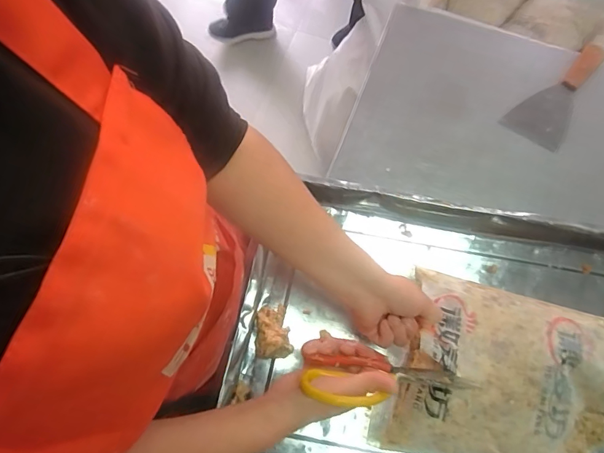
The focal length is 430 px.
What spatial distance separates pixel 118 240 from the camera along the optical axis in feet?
0.730

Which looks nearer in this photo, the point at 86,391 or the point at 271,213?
the point at 86,391

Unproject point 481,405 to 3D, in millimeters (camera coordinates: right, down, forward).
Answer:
(197, 196, 443)

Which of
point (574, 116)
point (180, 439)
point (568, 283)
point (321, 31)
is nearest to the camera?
point (180, 439)

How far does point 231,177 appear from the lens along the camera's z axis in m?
0.379

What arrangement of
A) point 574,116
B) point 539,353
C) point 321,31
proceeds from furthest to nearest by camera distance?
point 321,31 > point 574,116 > point 539,353

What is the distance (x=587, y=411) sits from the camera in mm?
466

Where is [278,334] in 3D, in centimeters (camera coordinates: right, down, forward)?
(-2.7, 13.6, 54.0)

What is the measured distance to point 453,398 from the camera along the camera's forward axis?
1.466 feet

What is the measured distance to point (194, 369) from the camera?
0.462 metres

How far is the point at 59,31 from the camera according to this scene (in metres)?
0.203

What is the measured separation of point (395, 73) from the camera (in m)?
0.690

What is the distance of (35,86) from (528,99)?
2.171ft

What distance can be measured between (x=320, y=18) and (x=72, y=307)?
1.806 m

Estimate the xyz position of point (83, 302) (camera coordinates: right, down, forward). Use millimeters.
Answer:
(-101, 36, 211)

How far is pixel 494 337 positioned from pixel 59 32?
0.461 m

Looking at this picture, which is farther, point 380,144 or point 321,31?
point 321,31

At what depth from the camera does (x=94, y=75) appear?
220 mm

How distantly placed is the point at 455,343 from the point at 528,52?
1.662ft

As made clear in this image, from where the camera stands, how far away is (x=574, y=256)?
0.557 m

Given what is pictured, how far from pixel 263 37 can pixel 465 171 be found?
1.348 metres

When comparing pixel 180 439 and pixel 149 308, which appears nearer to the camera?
pixel 149 308

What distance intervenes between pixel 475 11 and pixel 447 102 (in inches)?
14.51
